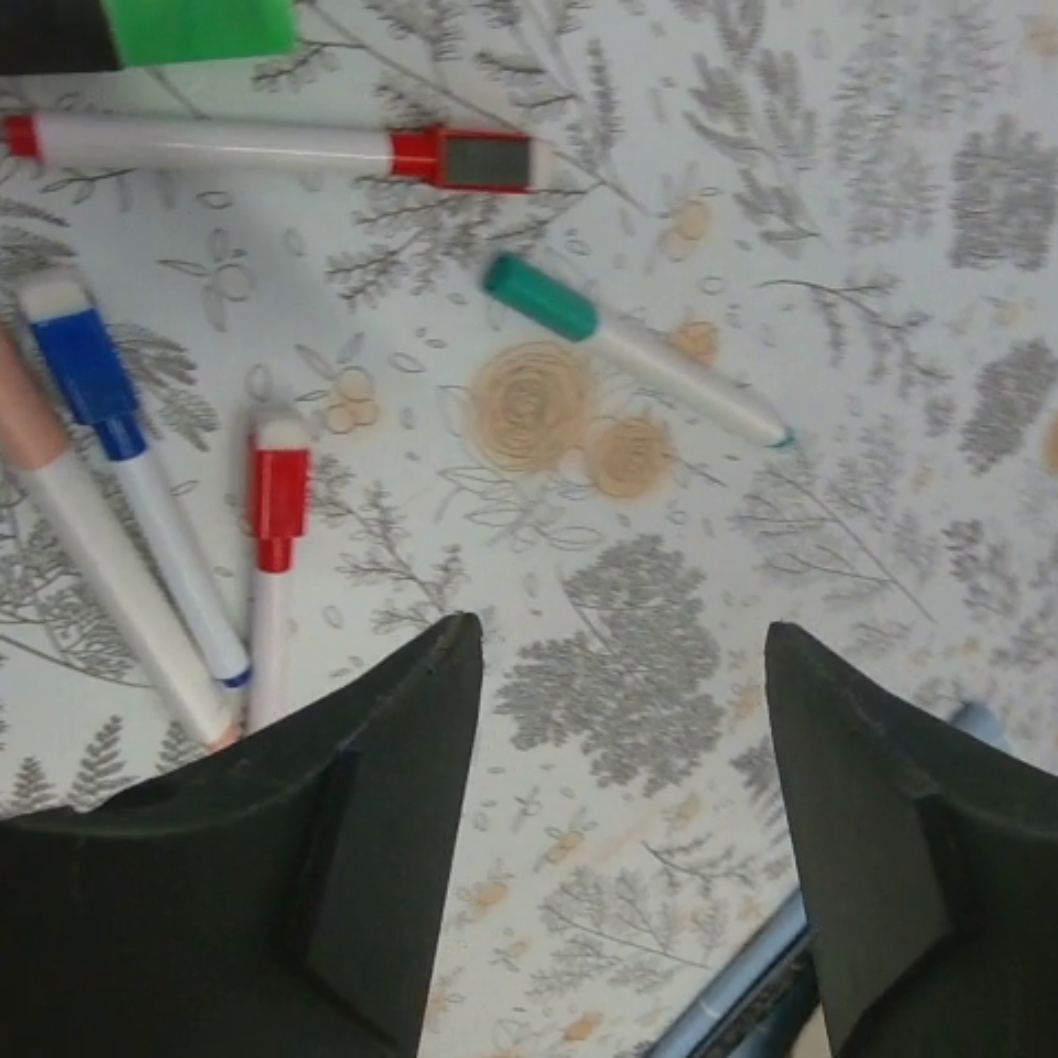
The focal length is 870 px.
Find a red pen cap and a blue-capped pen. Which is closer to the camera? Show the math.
Red pen cap: pixel (281, 446), depth ≈ 20.4 cm
Blue-capped pen: pixel (69, 331), depth ≈ 17.1 cm
Depths: 17.1 < 20.4
Closer: blue-capped pen
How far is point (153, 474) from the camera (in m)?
0.20
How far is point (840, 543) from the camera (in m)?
0.35
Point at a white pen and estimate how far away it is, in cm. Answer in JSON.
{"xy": [1, 391], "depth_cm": 17.1}
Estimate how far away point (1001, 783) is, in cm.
8.0
